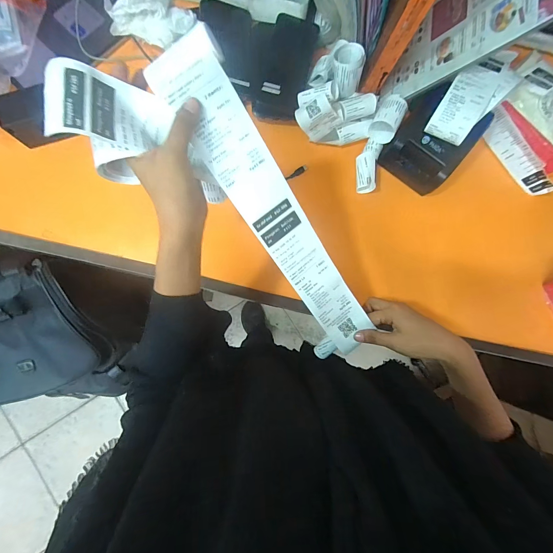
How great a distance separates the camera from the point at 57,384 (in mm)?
554

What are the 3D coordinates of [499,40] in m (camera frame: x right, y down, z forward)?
(0.292, -0.309, 0.383)

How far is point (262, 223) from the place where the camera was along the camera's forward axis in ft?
0.982

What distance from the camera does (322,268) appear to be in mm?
343

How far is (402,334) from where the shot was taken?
34.6cm

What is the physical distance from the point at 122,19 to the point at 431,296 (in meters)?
0.682

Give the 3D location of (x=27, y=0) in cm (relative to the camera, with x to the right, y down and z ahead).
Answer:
(-41.4, -45.8, 46.7)

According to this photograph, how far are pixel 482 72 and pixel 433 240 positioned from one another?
253 millimetres

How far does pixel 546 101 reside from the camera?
49.1 cm

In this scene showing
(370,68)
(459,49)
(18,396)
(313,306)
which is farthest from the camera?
(18,396)

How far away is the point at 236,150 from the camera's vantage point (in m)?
0.263

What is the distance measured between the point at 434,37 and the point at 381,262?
36.2 centimetres

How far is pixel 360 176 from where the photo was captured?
502mm

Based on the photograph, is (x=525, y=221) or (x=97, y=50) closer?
(x=97, y=50)

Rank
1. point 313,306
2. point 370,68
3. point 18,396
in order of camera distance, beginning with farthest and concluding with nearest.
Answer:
1. point 18,396
2. point 370,68
3. point 313,306

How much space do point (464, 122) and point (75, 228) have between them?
2.078 ft

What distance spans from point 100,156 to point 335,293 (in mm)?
278

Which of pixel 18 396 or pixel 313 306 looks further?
pixel 18 396

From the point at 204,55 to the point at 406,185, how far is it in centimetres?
41.7

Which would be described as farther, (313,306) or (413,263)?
(413,263)

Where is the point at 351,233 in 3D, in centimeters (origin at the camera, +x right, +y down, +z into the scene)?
(13.0, -7.4, 50.1)

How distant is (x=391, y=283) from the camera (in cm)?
49.5

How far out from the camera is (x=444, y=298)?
0.508 metres
